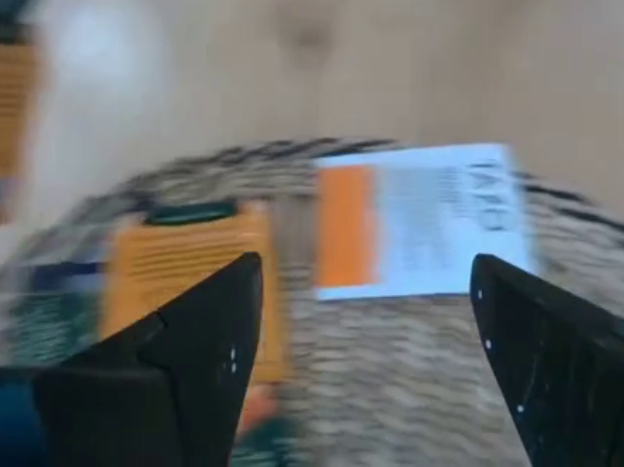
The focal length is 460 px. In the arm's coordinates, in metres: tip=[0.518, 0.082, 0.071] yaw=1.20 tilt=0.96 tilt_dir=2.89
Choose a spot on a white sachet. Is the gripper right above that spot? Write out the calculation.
White sachet: pixel (421, 219)
Where the gripper would land: (382, 364)
Offset right in the picture ≈ 0.020 m
Offset up in the picture ≈ 0.056 m
Picture right, in the arm's axes = (cos(yaw), sin(yaw)) = (cos(1.20), sin(1.20)) = (0.362, 0.932)
Picture up, in the arm's axes = (-sin(yaw), cos(yaw)) = (-0.932, 0.362)
Move = offset right * picture right + offset up * picture up = 0.020 * (0.362, 0.932) + 0.056 * (-0.932, 0.362) = (-0.045, 0.039) m
Target = tip + move = (0.518, 0.082) + (-0.045, 0.039) = (0.473, 0.121) m
Length of the move = sqrt((-0.045)^2 + 0.039^2) = 0.060 m
Lined up (within 0.02 m)? 0.060 >= 0.02, so no
